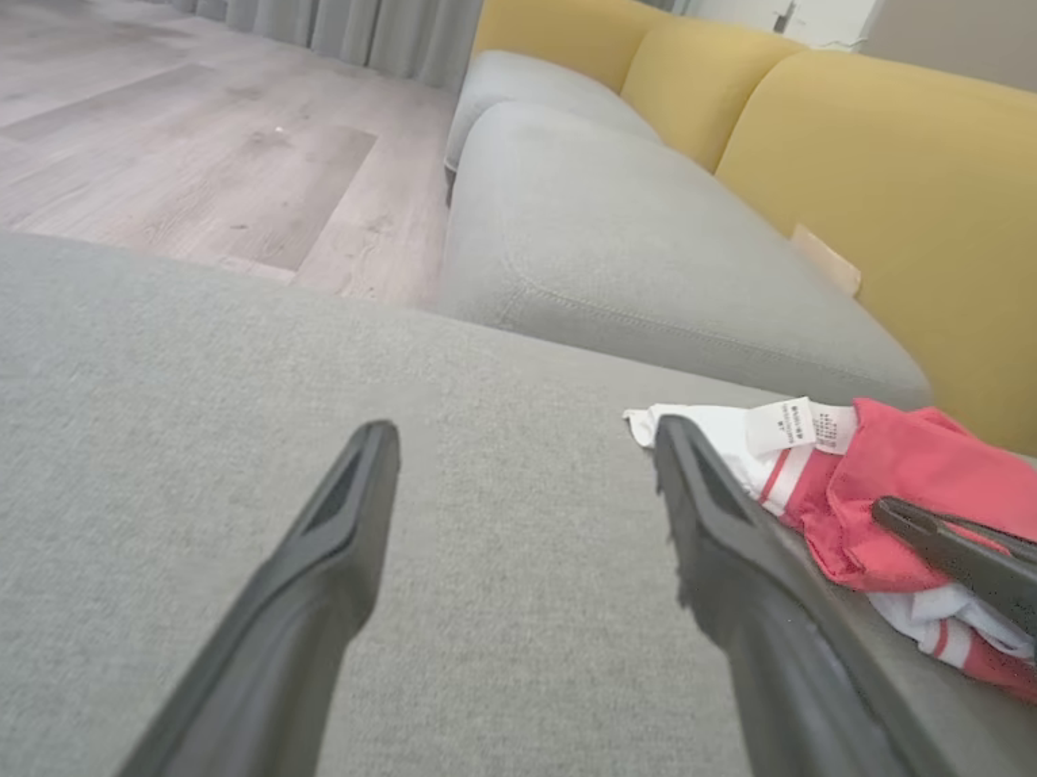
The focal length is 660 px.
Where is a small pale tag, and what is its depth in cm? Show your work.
Pixel: (796, 421)
Edge pixels: (745, 427), (856, 425)
Apparent span = sqrt((856 - 745)^2 + (427 - 425)^2) = 111 px
True span ≈ 5.3 cm
Distance from the camera = focal length * true span / apparent span = 660 * 5.3 / 111 = 31.5 cm
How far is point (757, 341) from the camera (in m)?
0.703
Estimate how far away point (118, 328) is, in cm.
33.2
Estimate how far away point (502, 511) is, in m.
0.288
